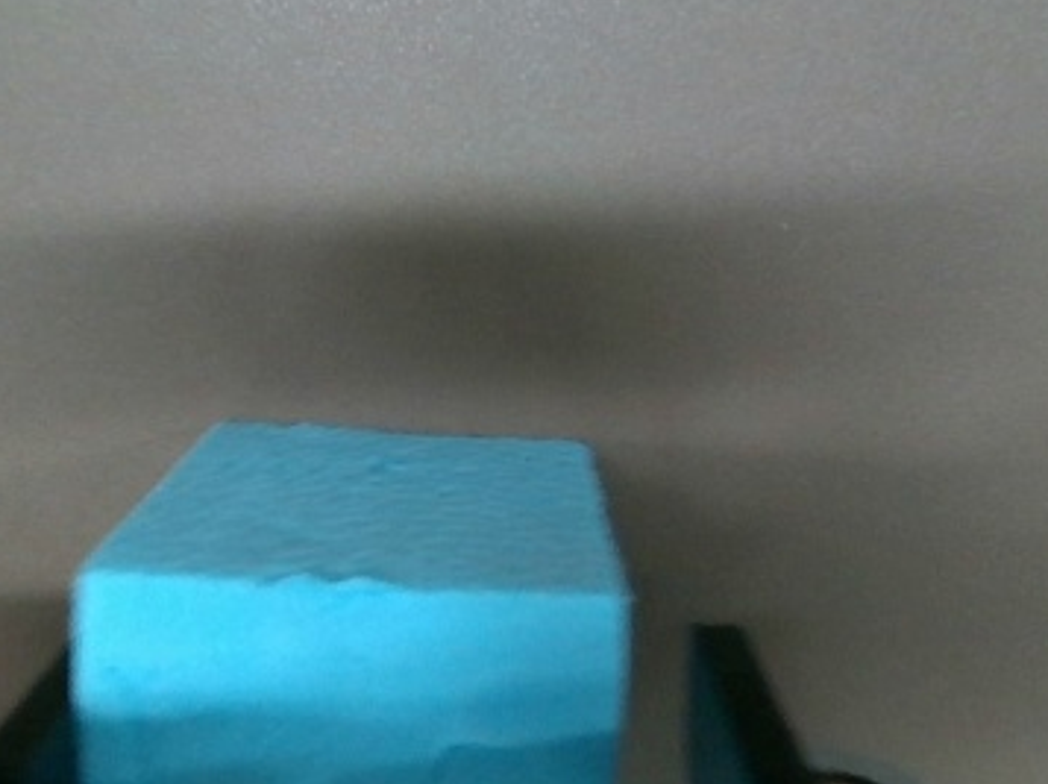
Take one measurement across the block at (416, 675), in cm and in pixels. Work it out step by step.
Real size: about 5.9 cm
Edges: (74, 675), (623, 675)
Apparent size = 623 - 74 = 549 px
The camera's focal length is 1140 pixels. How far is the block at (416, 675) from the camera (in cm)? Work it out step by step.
Depth = focal length * real size / apparent size = 1140 * 5.9 / 549 = 12.3 cm
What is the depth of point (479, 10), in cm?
17.2
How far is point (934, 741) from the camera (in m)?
0.19
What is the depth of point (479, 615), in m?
0.12
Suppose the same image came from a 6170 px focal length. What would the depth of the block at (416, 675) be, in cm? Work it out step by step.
Depth = focal length * real size / apparent size = 6170 * 5.9 / 549 = 66.3 cm
